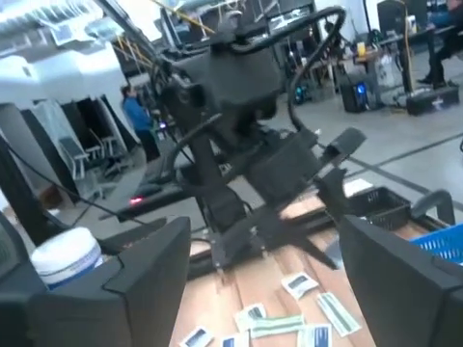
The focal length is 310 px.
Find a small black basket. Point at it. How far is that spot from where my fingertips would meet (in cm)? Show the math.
Where the fingertips would meet: at (269, 228), depth ≈ 10.9 cm
Small black basket: at (377, 203), depth ≈ 71.3 cm
Forward = object depth - fingertip depth = 71.3 - 10.9 = 60.4 cm
Right of the fingertips ≈ 30.8 cm
Down from the fingertips ≈ 4.8 cm
Distance = sqrt(forward^2 + right^2 + down^2) = sqrt(60.4^2 + 30.8^2 + 4.8^2) = 68.0 cm
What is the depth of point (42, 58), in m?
4.746
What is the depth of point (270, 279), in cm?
61.9
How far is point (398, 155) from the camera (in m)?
3.038
